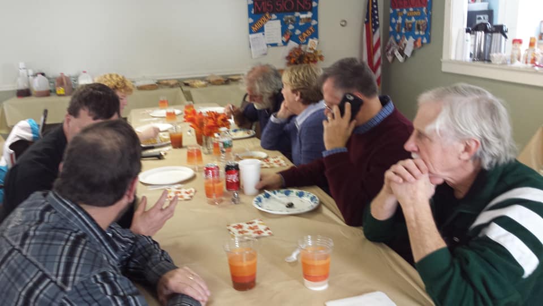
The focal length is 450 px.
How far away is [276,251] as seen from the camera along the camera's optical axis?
4.65 ft

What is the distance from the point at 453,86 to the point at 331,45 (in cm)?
474

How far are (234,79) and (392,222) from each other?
13.8 feet

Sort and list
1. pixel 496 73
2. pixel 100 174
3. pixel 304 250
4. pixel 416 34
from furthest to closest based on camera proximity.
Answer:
pixel 416 34 > pixel 496 73 > pixel 304 250 > pixel 100 174

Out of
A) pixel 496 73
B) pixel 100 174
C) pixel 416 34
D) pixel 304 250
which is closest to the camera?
pixel 100 174

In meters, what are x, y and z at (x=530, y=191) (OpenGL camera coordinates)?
(0.63, -0.09, -1.11)

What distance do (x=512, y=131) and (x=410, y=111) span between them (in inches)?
167

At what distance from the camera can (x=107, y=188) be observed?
105 cm

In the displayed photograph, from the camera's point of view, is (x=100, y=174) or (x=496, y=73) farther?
(x=496, y=73)

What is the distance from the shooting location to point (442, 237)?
124 centimetres

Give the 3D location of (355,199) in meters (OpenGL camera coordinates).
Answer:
(0.30, -0.16, -1.59)

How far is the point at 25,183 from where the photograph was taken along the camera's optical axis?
5.71ft

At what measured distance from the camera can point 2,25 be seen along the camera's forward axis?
490 cm

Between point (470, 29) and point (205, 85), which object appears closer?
point (470, 29)

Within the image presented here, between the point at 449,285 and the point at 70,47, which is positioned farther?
the point at 70,47

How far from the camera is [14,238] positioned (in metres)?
0.99

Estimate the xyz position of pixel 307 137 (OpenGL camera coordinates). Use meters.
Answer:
(0.20, 0.08, -2.43)

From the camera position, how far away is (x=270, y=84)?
10.7 feet

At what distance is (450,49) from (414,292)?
3.87 meters

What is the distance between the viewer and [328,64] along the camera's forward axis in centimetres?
594

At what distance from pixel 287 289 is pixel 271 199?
68 cm

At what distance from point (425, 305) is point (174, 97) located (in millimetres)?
4357

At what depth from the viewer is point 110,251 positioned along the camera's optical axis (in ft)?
3.51
